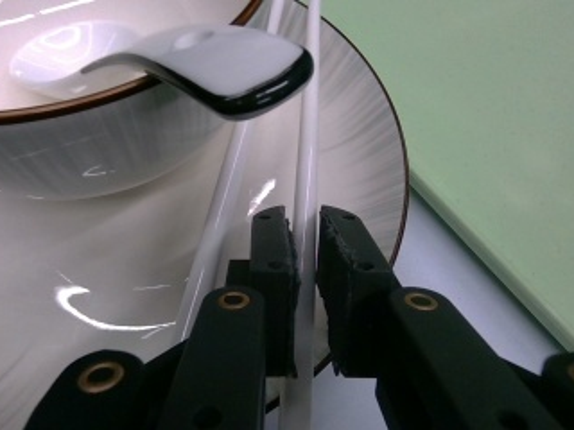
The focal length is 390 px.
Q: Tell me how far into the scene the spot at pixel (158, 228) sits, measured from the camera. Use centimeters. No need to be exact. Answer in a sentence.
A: The distance between the lens and the spot at pixel (158, 228) is 13 cm.
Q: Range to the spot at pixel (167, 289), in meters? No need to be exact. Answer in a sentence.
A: From the viewpoint of this photo, the spot at pixel (167, 289) is 0.12 m away.
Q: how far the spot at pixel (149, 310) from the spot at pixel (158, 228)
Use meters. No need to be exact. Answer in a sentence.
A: In the real scene, the spot at pixel (149, 310) and the spot at pixel (158, 228) are separated by 0.03 m, point to point.
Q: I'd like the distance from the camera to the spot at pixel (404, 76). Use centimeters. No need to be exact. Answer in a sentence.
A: The range from the camera to the spot at pixel (404, 76) is 19 cm.
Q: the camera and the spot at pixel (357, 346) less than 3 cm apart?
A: No
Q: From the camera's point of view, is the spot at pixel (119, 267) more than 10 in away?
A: No
